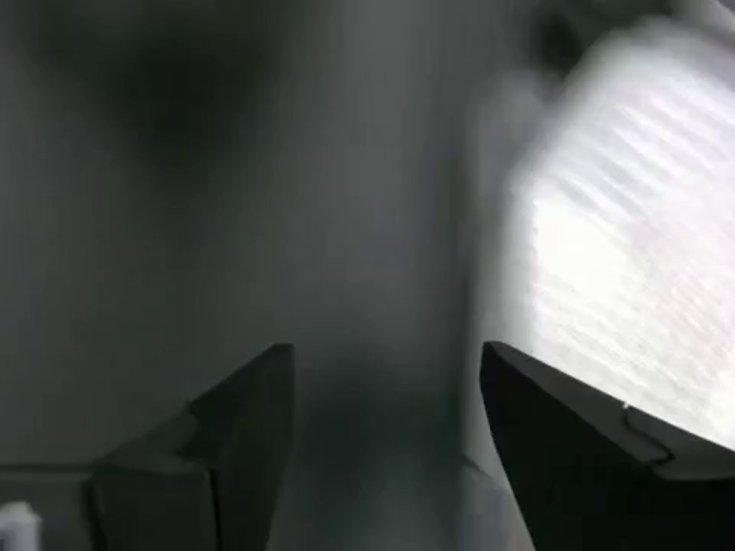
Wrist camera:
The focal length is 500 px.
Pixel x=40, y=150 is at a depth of 219 millimetres.
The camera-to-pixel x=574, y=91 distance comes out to 236 millimetres.
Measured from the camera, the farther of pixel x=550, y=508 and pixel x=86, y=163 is pixel x=86, y=163.
